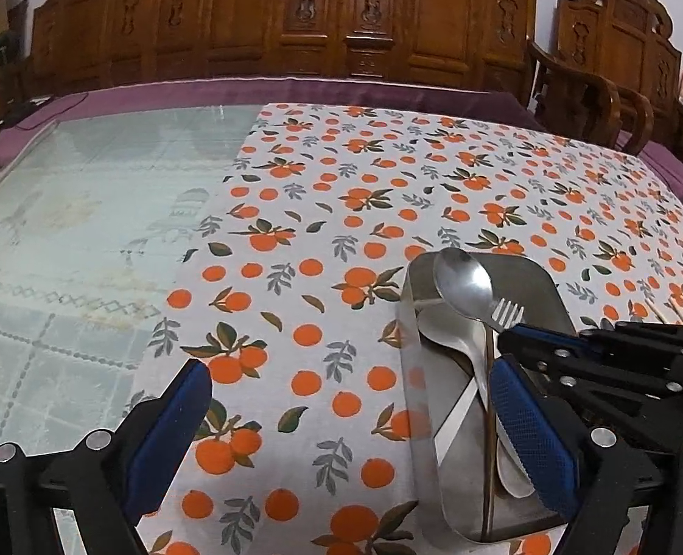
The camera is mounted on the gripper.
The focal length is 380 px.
Q1. Which is closer to the camera if you compare the surface at x=247, y=143 and the surface at x=403, y=436? Use a full sentence.
A1. Weighing the surface at x=247, y=143 against the surface at x=403, y=436 for camera distance, the nearer is the surface at x=403, y=436.

Q2. Who's farther from the camera here, the surface at x=367, y=315 or the surface at x=269, y=420? Use a full sentence.
A2. Of the pair the surface at x=367, y=315 and the surface at x=269, y=420, the one farther out is the surface at x=367, y=315.

Q3. please estimate depth for the surface at x=467, y=64
Round it. Use a full sentence.
A3. In this image, the depth of the surface at x=467, y=64 is roughly 1.10 m.

Q4. Is the surface at x=199, y=395 less than 0.06 m out from the lens? Return a boolean.
A4. False

